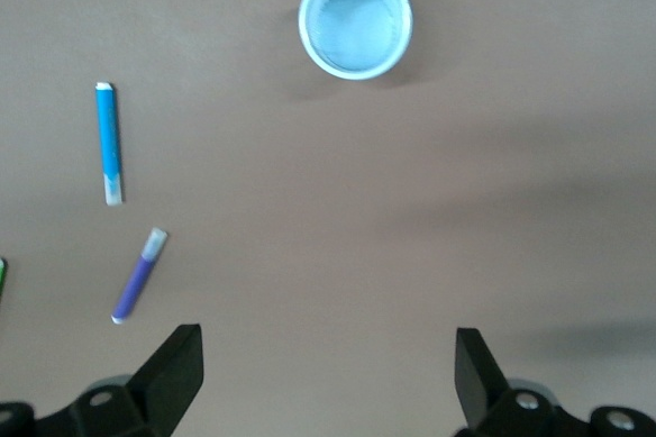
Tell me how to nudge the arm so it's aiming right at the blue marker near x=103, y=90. 10.2 inches to the left / 4.7 inches up
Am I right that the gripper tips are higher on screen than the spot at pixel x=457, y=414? Yes
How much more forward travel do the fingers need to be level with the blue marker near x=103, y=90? About 12.1 inches
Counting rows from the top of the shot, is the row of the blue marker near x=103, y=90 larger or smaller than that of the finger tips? Smaller
